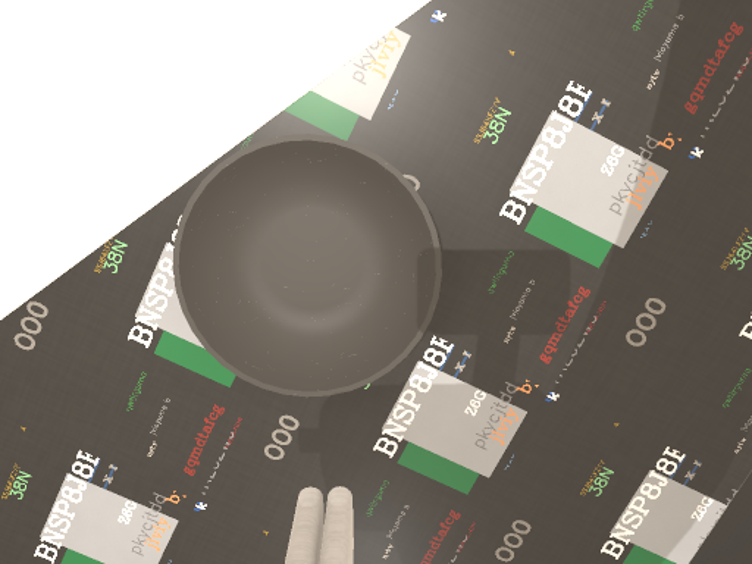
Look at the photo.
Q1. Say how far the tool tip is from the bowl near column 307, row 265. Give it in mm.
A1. ~250 mm

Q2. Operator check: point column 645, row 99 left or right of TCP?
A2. right

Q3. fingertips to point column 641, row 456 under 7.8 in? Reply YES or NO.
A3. NO

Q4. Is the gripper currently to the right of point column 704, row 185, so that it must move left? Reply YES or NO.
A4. NO

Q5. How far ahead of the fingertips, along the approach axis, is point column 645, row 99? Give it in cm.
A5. ~24.8 cm

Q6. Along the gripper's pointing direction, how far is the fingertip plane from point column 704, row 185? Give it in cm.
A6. ~25.0 cm

